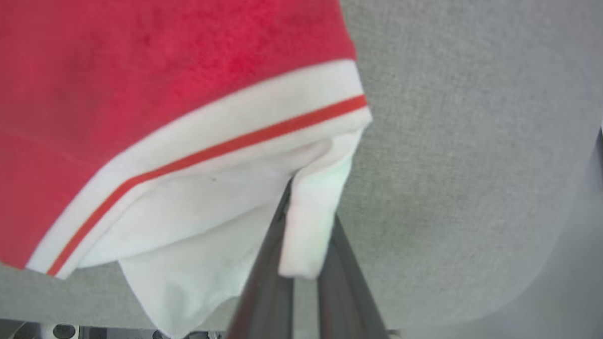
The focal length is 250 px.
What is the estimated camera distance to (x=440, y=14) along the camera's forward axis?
0.117 m

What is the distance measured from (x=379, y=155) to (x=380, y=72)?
4.1 cm

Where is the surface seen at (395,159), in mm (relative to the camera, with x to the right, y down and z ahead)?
(50, -5, 132)

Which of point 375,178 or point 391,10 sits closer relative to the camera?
point 391,10

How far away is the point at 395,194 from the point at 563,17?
0.452 feet

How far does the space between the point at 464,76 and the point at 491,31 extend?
0.091ft

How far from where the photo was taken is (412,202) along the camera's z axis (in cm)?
14.0

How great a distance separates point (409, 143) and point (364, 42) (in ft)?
0.184

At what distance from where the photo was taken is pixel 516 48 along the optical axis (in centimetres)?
12.8

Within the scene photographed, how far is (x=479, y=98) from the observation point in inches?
5.16

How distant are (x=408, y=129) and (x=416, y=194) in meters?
0.039

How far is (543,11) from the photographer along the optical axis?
0.126m

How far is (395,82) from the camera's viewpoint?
4.69 inches

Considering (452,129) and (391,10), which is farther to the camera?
(452,129)

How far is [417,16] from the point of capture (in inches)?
4.49

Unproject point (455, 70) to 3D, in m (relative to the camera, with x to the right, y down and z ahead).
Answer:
(0.080, -0.051, 0.125)

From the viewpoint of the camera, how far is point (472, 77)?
0.420ft

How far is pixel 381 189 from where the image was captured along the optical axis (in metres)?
0.135

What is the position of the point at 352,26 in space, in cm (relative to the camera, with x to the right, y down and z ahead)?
(2.3, -6.4, 10.8)
